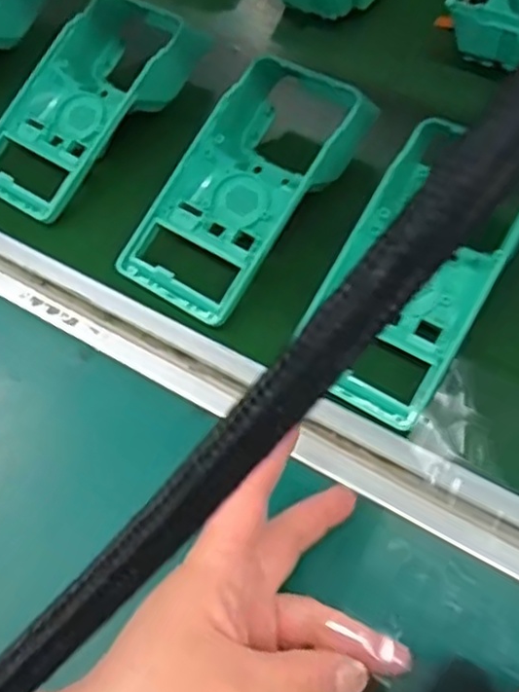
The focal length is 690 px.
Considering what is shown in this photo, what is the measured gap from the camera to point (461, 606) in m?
0.310

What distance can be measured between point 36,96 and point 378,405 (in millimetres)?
324

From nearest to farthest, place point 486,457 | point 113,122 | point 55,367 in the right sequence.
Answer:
point 486,457 → point 55,367 → point 113,122

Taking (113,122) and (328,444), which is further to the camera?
(113,122)

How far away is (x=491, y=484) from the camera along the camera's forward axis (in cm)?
34.6

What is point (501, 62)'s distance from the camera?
0.494 meters

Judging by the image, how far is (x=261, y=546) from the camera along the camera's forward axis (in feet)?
0.974

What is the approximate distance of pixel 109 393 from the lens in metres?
0.388

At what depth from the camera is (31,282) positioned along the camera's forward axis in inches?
16.83

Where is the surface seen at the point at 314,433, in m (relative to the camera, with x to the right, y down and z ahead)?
(0.028, 0.045, 0.361)

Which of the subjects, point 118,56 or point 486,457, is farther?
point 118,56

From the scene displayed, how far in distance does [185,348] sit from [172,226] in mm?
82

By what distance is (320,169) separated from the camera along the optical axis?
41.4 centimetres

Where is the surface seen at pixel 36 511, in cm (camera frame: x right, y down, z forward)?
(-11.7, 8.7, 36.7)

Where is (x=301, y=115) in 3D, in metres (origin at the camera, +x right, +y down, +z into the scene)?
(0.030, -0.168, 0.499)

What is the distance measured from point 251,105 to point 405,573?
0.309 m

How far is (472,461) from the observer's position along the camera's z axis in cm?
35.1

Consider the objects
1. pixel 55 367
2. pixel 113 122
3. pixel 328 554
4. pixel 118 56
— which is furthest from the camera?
pixel 118 56

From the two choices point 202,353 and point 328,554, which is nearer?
point 328,554

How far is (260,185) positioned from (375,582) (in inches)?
9.67

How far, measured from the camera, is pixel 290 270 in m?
0.438

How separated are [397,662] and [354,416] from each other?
12.7cm

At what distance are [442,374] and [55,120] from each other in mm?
324
